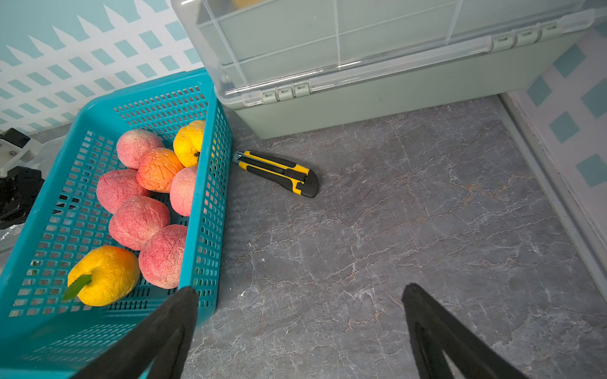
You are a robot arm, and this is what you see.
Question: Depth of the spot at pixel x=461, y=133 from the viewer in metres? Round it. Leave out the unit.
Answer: 0.30

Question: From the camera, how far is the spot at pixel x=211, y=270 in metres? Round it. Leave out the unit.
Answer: 0.27

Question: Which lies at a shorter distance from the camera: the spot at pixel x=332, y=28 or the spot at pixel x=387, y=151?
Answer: spot at pixel x=332, y=28

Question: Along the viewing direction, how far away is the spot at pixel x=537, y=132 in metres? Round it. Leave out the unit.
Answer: 0.31

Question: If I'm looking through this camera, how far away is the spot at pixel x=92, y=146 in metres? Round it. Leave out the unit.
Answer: 0.36

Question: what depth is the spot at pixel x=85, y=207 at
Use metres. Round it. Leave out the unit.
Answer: 0.33

